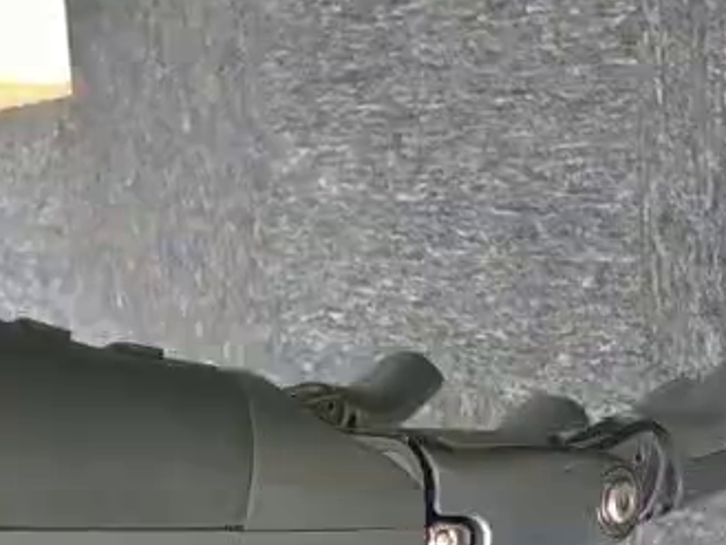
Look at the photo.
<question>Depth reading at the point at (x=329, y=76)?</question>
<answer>approx. 892 millimetres</answer>
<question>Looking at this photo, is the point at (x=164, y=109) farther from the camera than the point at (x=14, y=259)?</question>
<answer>no</answer>
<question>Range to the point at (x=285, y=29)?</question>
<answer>approx. 932 millimetres</answer>
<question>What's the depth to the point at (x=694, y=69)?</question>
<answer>approx. 621 millimetres</answer>
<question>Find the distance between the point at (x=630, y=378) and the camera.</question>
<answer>approx. 687 millimetres</answer>
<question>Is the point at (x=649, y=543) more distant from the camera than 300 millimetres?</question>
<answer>yes</answer>
